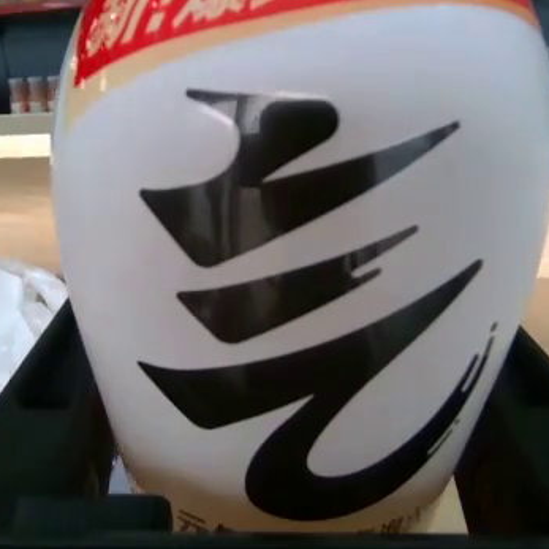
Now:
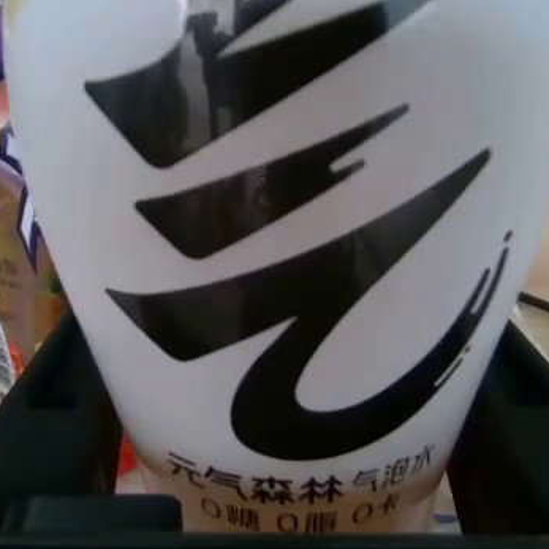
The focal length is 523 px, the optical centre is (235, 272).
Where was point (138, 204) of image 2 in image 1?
moved
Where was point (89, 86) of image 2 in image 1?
moved
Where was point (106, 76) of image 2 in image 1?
moved
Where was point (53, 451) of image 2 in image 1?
on the gripper
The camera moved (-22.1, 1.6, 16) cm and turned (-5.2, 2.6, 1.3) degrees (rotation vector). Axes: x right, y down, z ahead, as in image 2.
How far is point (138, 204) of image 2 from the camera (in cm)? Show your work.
Same point in image 1: it moved, so can't triangulate
Estimated depth: about 5.7 cm
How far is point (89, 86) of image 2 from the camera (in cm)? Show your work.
Same point in image 1: it moved, so can't triangulate
Estimated depth: about 5.2 cm
